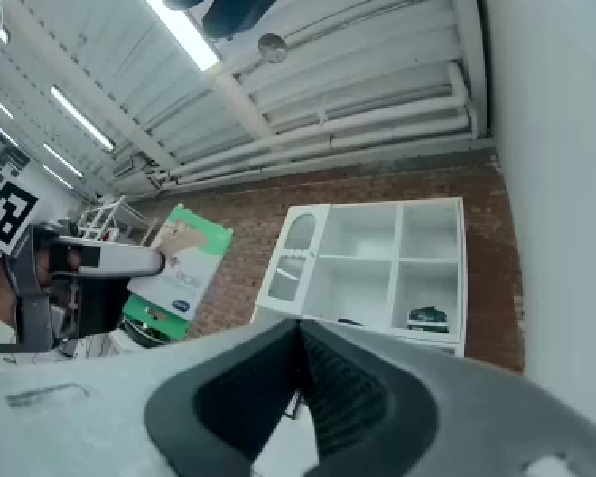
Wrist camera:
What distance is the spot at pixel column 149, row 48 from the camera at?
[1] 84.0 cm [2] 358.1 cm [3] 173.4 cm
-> 3
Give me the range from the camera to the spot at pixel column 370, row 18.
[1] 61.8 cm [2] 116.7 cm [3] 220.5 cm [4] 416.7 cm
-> 2
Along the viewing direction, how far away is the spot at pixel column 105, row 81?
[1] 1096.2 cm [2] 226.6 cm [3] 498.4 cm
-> 2
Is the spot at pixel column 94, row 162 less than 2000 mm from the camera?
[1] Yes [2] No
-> 2
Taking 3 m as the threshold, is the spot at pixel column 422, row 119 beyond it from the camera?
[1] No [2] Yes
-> 1
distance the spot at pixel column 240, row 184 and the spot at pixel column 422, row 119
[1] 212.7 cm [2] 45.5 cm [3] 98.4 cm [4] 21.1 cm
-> 1
